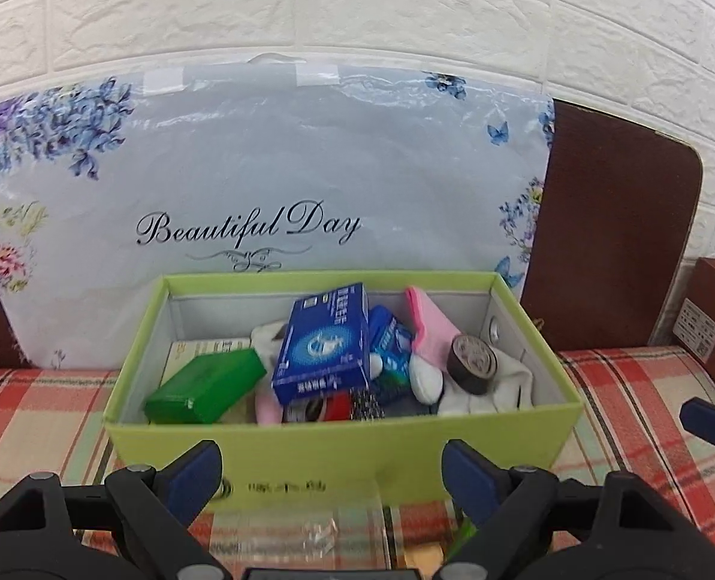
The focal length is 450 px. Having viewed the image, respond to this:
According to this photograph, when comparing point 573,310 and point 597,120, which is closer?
point 597,120

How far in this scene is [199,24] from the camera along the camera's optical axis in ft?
0.88

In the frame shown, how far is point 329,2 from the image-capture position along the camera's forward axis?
0.28 metres

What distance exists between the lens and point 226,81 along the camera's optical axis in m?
0.28

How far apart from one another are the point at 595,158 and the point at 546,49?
10.2cm

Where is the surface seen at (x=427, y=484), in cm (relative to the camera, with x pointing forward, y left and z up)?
(25.6, -4.5, -12.0)

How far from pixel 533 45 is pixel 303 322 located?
29.1 centimetres

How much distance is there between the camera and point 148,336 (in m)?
0.28

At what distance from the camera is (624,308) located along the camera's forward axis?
423mm

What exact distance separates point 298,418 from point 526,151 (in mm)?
265

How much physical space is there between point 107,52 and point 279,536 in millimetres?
365

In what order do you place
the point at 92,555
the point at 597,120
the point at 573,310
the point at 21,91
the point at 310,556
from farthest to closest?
the point at 573,310, the point at 597,120, the point at 21,91, the point at 310,556, the point at 92,555

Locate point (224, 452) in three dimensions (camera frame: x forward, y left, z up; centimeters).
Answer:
(21.7, 7.0, -8.6)

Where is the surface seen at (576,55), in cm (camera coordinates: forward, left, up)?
(31.2, -18.9, 20.6)

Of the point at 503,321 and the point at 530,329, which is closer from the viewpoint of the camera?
the point at 530,329

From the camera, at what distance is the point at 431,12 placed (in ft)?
0.94

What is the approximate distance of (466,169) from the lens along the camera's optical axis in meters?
0.33

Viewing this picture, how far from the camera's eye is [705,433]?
16.2cm

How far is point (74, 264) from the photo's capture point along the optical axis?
314 mm

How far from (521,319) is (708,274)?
308 mm

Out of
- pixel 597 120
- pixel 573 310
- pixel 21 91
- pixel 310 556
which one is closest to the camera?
pixel 310 556

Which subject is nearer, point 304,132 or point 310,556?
point 310,556

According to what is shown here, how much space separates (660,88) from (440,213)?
0.27 meters
